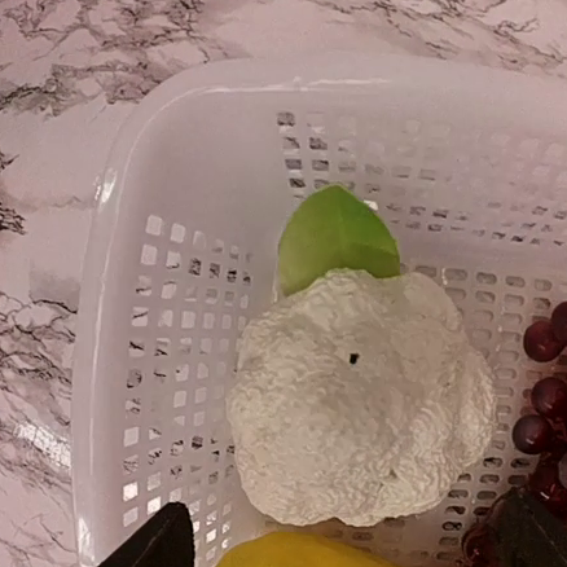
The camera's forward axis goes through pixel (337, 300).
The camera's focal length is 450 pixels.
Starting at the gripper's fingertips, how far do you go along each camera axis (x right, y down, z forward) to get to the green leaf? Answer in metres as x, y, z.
[-0.003, -0.077, 0.074]
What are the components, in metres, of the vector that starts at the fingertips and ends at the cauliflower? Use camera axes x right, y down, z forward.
[0.007, -0.019, 0.052]
